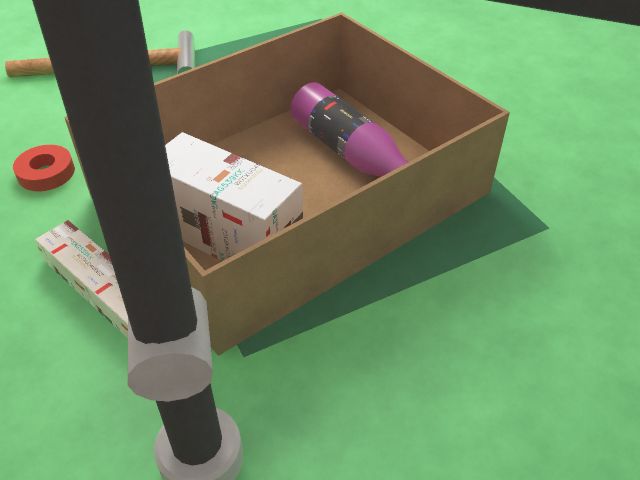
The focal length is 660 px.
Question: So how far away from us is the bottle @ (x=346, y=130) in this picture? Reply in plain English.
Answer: About 83.0 centimeters from the camera.

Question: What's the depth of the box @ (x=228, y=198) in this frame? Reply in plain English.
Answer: About 67.2 centimeters.

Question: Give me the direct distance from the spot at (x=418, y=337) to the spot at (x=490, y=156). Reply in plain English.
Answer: 24.3 centimeters or so.

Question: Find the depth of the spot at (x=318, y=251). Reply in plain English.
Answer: Depth: 66.7 centimeters.

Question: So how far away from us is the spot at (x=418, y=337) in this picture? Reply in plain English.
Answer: The depth is 67.8 centimeters.

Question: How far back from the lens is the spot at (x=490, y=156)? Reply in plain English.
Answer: The spot at (x=490, y=156) sits about 77.9 centimeters away.

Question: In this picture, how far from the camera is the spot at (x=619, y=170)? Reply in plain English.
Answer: About 86.4 centimeters.

